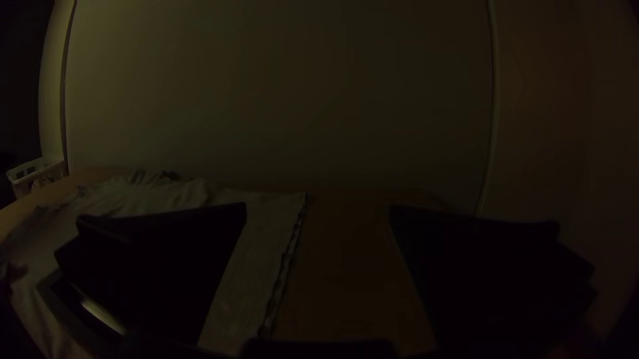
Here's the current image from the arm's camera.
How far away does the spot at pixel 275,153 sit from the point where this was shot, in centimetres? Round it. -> approximately 59 centimetres
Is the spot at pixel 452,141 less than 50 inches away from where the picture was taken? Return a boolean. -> true
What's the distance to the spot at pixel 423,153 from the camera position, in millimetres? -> approximately 592 millimetres
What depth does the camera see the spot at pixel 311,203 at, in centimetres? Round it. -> approximately 47 centimetres
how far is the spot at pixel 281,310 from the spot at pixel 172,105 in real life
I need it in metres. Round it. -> approximately 0.62 metres
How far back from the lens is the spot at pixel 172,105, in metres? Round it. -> approximately 0.57 metres
